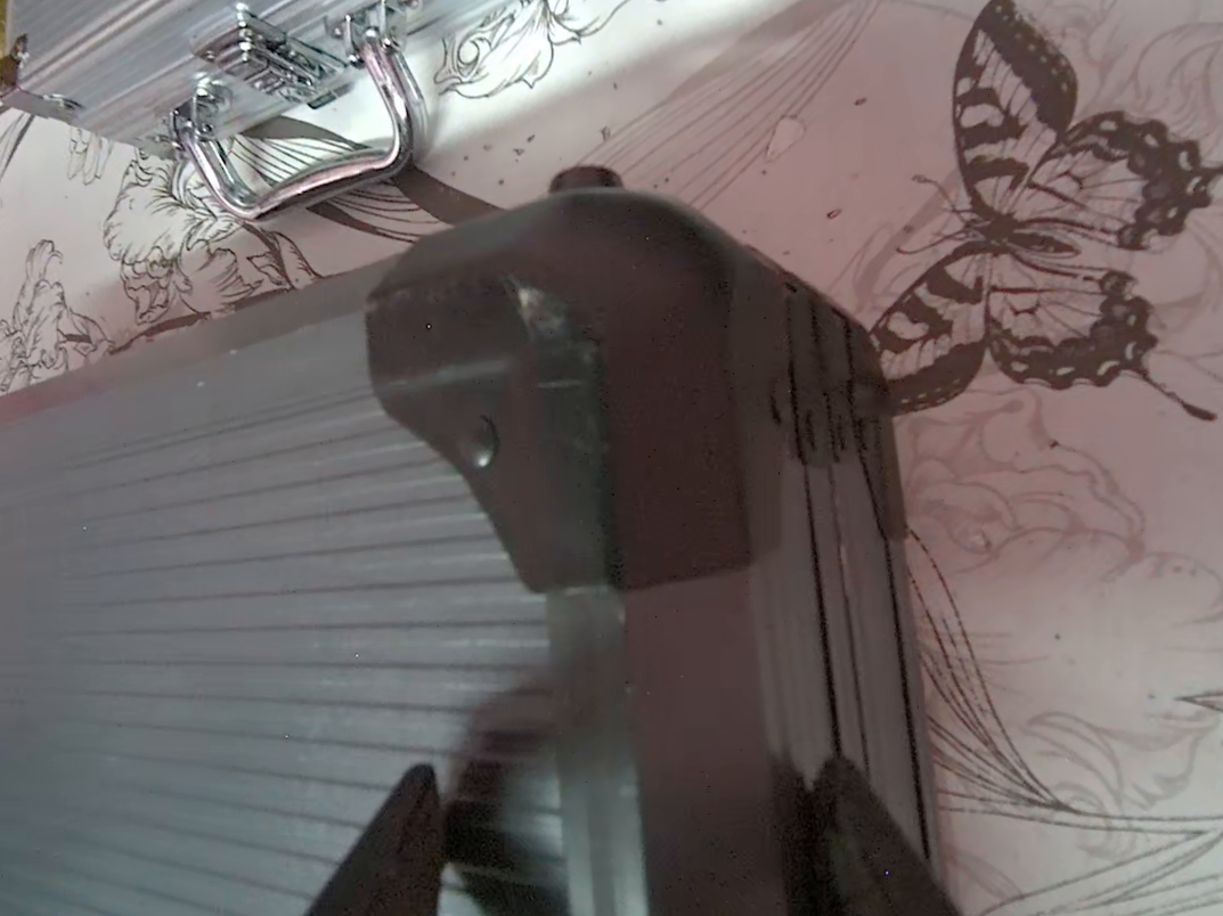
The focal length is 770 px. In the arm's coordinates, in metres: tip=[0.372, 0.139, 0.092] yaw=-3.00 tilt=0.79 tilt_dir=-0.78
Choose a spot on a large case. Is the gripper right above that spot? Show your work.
Large case: pixel (247, 550)
Where the gripper would land: (631, 813)
Error right in the picture ~ -0.061 m
Error up in the picture ~ 0.028 m
Picture right, in the arm's axes = (cos(yaw), sin(yaw)) = (cos(-3.00), sin(-3.00)) = (-0.990, -0.141)
Picture up, in the arm's axes = (-sin(yaw), cos(yaw)) = (0.141, -0.990)
Move = error right * picture right + error up * picture up = -0.061 * (-0.990, -0.141) + 0.028 * (0.141, -0.990) = (0.064, -0.019) m
Target = tip + move = (0.372, 0.139) + (0.064, -0.019) = (0.436, 0.120) m
Length of the move = sqrt(0.064**2 + (-0.019)**2) = 0.067 m
Lined up (within 0.02 m)? 0.067 >= 0.02, so no
